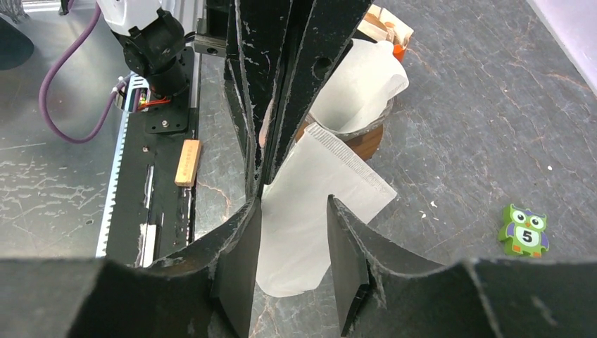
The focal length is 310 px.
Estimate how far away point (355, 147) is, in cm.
32.5
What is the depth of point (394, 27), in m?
0.44
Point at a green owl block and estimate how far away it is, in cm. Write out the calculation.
Pixel: (523, 236)
Edges: (501, 229), (544, 232)
Size in the image = √((544 − 501)² + (232 − 229)²) = 43 px
Physical size ≈ 5.4 cm
Distance = focal length × physical size / size in the image = 310 × 5.4 / 43 = 38.9 cm
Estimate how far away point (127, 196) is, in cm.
45.4
